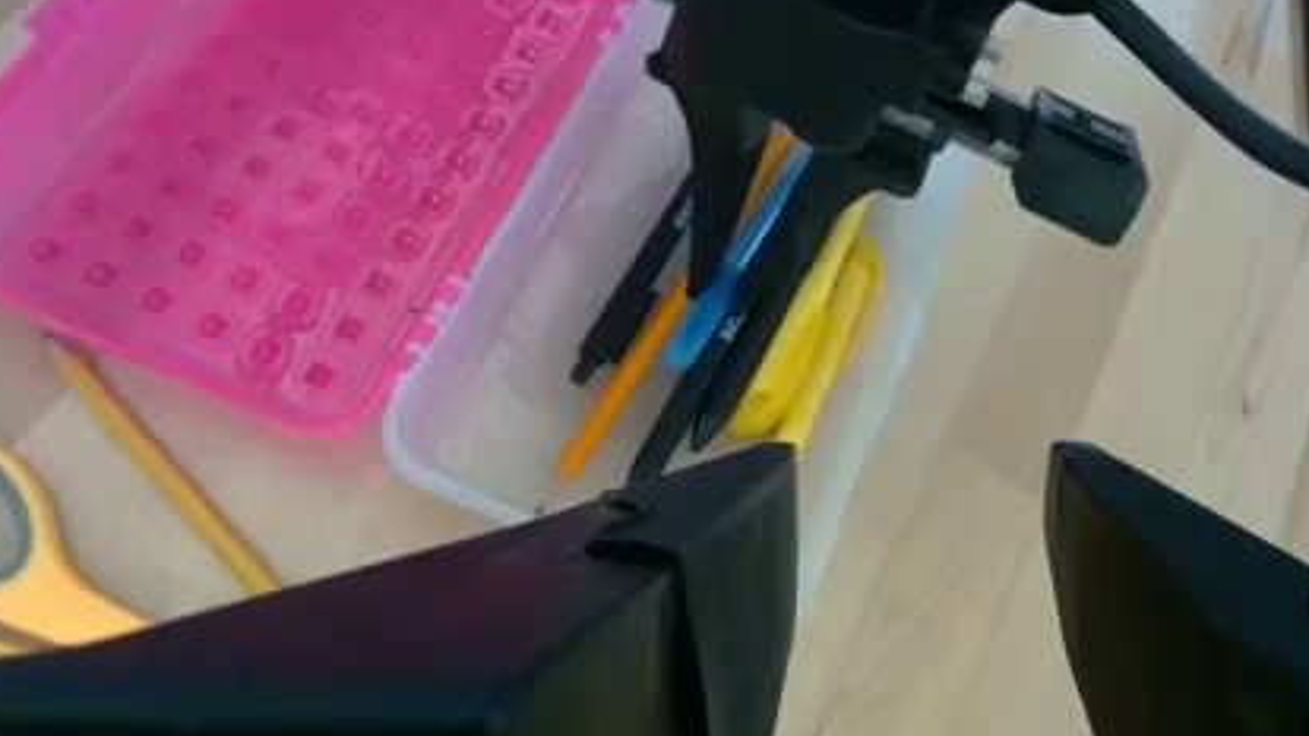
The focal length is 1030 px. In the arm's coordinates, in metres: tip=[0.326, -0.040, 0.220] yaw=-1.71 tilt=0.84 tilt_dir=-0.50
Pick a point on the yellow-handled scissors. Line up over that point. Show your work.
Yellow-handled scissors: pixel (39, 598)
Going straight down, the gripper lands at: (555, 671)
Gap right in the picture ~ -0.134 m
Gap up in the picture ~ 0.013 m
Picture right, in the arm's axes = (cos(yaw), sin(yaw)) = (cos(-1.71), sin(-1.71)) = (-0.139, -0.990)
Picture up, in the arm's axes = (-sin(yaw), cos(yaw)) = (0.990, -0.139)
Move = gap right * picture right + gap up * picture up = -0.134 * (-0.139, -0.990) + 0.013 * (0.990, -0.139) = (0.031, 0.131) m
New position = tip + move = (0.326, -0.040) + (0.031, 0.131) = (0.357, 0.091) m
Length of the move = sqrt(0.031**2 + 0.131**2) = 0.135 m
Lined up before the move (within 0.02 m)? 0.135 >= 0.02, so no
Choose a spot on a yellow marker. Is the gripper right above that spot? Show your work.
Yellow marker: pixel (74, 368)
Going straight down, the gripper lands at: (555, 671)
Gap right in the picture ~ -0.142 m
Gap up in the picture ~ 0.076 m
Picture right, in the arm's axes = (cos(yaw), sin(yaw)) = (cos(-1.71), sin(-1.71)) = (-0.139, -0.990)
Picture up, in the arm's axes = (-sin(yaw), cos(yaw)) = (0.990, -0.139)
Move = gap right * picture right + gap up * picture up = -0.142 * (-0.139, -0.990) + 0.076 * (0.990, -0.139) = (0.095, 0.130) m
New position = tip + move = (0.326, -0.040) + (0.095, 0.130) = (0.421, 0.090) m
Length of the move = sqrt(0.095**2 + 0.130**2) = 0.161 m
Lined up (within 0.02 m)? 0.161 >= 0.02, so no
